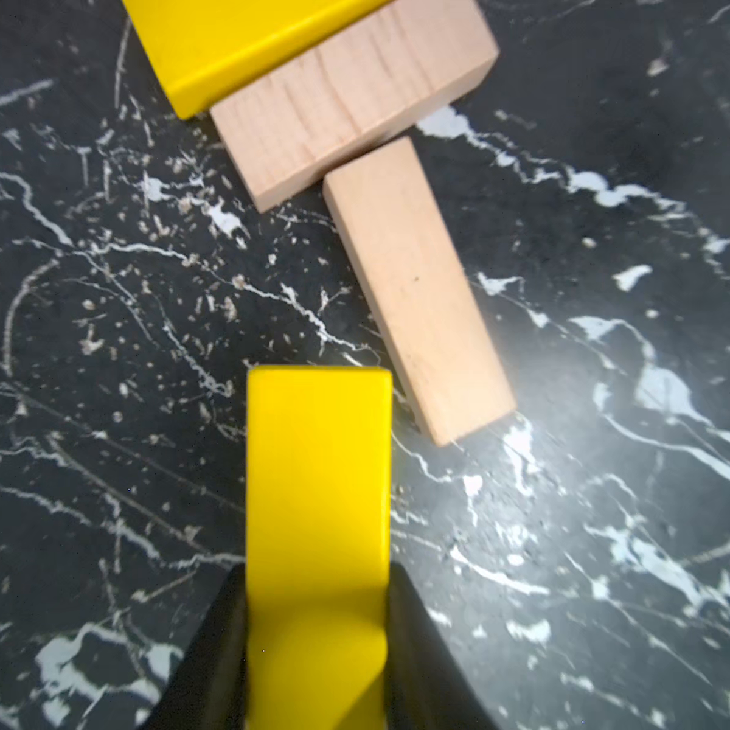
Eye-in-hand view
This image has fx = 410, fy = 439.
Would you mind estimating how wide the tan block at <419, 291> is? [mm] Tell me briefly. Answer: Approximately 27 millimetres.
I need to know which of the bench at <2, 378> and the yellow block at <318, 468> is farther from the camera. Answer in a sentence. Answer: I'd go with the bench.
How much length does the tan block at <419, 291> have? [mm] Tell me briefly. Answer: around 75 millimetres
